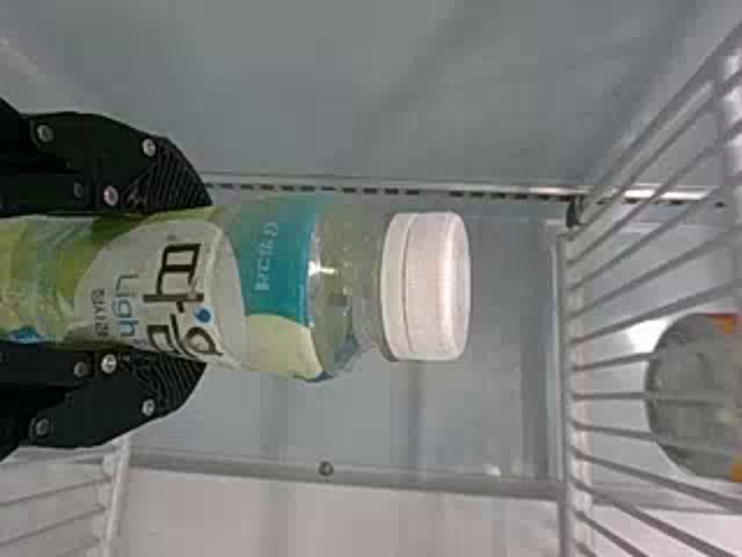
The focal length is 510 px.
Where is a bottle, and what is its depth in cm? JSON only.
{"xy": [277, 284], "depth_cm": 12.3}
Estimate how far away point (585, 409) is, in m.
0.30
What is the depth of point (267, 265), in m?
0.12
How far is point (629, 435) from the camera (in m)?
0.23
